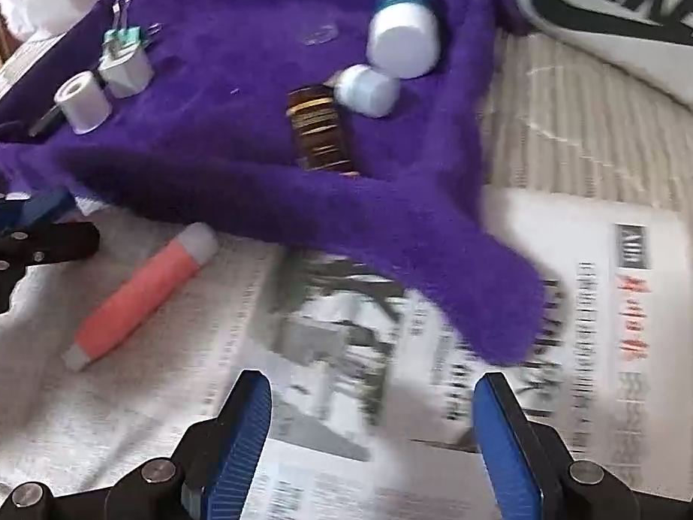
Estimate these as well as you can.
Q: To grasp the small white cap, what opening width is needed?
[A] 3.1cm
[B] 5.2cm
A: [A]
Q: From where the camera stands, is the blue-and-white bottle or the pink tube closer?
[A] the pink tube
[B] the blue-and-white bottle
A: [A]
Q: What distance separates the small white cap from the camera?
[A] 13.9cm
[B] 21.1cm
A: [B]
